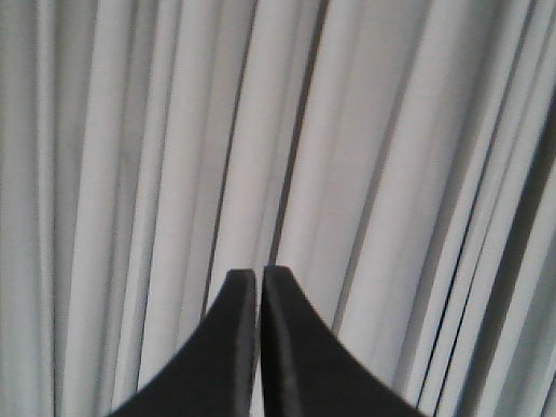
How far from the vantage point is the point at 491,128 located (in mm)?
884

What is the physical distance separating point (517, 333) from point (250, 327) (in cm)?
102.9

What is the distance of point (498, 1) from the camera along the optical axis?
0.840 metres

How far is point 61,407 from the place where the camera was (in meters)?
1.029

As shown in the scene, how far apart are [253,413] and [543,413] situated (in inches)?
21.65

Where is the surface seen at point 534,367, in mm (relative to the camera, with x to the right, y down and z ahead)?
(474, 294, 1036)

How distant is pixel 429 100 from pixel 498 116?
119mm

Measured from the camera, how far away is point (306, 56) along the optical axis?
86.4cm

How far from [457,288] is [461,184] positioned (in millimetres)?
189

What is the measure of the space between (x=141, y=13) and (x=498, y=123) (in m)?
0.603

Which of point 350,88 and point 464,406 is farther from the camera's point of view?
point 464,406

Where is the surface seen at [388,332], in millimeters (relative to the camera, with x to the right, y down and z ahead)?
(209, 234, 1044)

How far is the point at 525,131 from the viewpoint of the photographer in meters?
0.874

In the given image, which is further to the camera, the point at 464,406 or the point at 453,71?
the point at 464,406

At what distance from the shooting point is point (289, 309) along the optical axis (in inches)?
3.81

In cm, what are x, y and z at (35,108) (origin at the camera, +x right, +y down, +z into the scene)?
(-39.2, -16.2, 84.4)

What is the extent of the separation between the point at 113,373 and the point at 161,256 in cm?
28.0

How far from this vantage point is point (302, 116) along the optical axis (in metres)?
0.916

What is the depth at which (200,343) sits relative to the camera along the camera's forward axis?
86 mm

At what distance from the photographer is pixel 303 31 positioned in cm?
83.5
